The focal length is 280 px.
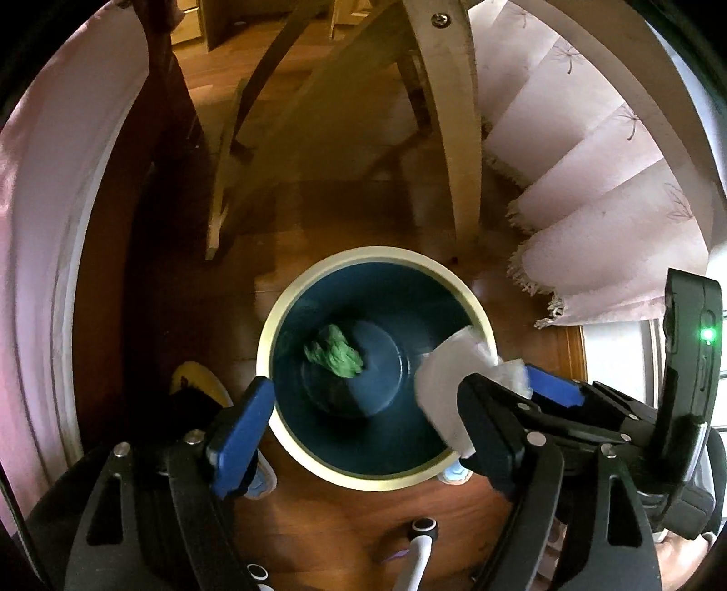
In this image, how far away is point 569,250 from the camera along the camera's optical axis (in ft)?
1.211

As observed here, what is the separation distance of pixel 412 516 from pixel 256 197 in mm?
619

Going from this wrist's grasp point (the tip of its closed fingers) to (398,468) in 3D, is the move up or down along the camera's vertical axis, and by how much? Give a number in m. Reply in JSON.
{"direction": "down", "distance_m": 0.134}

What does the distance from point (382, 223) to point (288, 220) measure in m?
0.194

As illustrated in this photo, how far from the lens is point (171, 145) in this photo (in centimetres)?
46.1

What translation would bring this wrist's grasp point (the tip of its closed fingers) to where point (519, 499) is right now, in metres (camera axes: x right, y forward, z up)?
(0.040, -0.081, -0.014)

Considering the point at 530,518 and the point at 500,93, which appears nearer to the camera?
the point at 530,518

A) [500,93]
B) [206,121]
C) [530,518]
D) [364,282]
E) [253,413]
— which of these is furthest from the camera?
[206,121]

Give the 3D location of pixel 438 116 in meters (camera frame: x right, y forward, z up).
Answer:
(0.058, 0.170, 0.144)

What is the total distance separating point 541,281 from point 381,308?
0.333 m

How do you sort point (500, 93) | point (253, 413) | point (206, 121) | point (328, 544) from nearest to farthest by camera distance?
point (253, 413) → point (328, 544) → point (500, 93) → point (206, 121)

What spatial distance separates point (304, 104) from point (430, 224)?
0.464 meters

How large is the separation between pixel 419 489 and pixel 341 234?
53.6 centimetres

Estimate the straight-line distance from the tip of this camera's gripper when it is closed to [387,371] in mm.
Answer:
354

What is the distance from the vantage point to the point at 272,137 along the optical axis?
0.652ft

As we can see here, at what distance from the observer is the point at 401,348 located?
470mm

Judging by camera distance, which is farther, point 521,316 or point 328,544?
point 521,316

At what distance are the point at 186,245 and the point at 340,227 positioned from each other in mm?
321

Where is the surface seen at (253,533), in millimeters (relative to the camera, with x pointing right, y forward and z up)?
(-217, 389, -450)

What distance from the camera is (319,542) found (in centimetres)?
40.9

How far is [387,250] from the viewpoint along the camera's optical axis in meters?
0.276

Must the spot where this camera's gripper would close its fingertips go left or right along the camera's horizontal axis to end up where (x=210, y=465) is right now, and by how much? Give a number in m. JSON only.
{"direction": "left", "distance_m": 0.044}

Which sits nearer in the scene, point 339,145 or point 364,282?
point 364,282

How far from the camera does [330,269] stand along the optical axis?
26.4 cm

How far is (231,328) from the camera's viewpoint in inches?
18.25

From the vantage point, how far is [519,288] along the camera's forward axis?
56.2cm

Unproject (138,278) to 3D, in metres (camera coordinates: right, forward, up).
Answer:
(-0.460, 0.436, 0.058)
